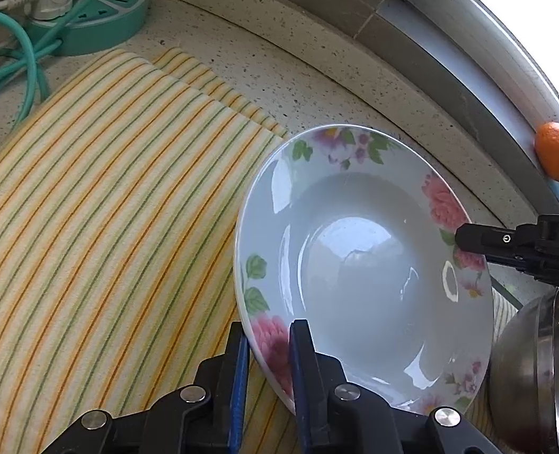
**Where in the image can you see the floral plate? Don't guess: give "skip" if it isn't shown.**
(x=361, y=265)

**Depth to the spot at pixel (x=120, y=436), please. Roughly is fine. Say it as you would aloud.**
Sixty millimetres

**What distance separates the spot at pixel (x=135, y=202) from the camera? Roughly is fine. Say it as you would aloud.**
One hundred forty-seven millimetres

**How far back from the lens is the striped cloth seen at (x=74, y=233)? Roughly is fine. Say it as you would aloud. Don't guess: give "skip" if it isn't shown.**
One hundred twenty-eight millimetres

